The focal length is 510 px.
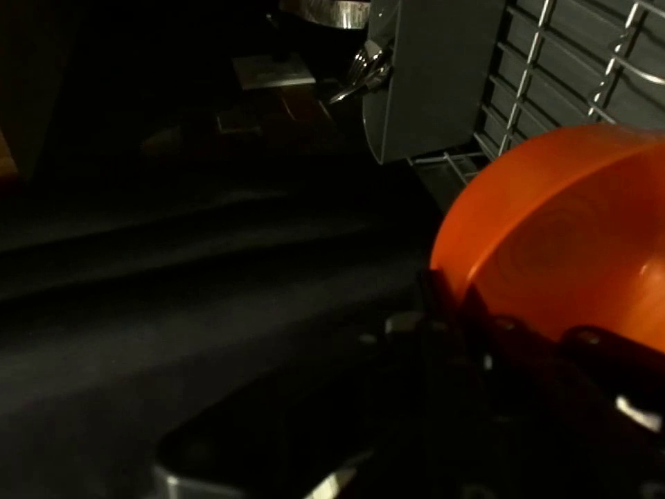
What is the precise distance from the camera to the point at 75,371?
32.4cm

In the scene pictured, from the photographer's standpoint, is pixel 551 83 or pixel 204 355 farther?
pixel 551 83

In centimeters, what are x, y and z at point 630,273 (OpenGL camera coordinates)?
(11.5, -0.9, -19.4)

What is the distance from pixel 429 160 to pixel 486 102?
7.7 centimetres

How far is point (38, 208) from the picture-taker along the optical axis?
1.414 ft

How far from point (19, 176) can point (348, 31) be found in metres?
0.55

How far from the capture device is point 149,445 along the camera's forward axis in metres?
0.32

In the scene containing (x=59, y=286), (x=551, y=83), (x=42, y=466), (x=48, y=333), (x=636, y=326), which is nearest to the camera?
(x=636, y=326)

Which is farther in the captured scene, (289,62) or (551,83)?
(289,62)

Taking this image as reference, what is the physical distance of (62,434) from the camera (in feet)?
1.02

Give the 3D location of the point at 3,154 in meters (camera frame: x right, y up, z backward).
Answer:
(-0.335, 0.097, -0.529)

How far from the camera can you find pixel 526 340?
0.391 feet

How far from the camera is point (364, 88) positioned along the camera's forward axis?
453mm

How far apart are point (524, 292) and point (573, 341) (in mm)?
77

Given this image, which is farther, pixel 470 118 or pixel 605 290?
pixel 470 118

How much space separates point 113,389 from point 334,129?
0.46 m

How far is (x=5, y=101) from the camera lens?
542mm

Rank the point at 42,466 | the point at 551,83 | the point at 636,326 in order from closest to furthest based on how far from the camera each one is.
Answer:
the point at 636,326
the point at 42,466
the point at 551,83

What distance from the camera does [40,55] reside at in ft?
2.28

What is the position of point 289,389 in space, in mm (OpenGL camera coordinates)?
(-9, -28, -101)

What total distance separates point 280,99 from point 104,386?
1.744 feet

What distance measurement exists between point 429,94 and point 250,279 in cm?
23.6

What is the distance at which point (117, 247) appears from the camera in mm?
406
